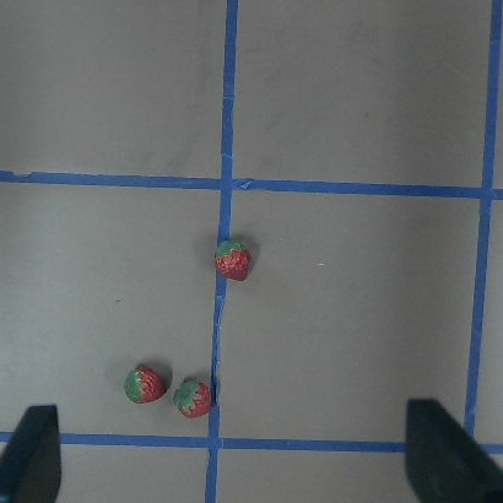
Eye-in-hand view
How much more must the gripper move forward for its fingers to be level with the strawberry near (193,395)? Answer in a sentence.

Looking down the gripper's axis, the fingertips are behind the strawberry near (193,395) by 318 mm.

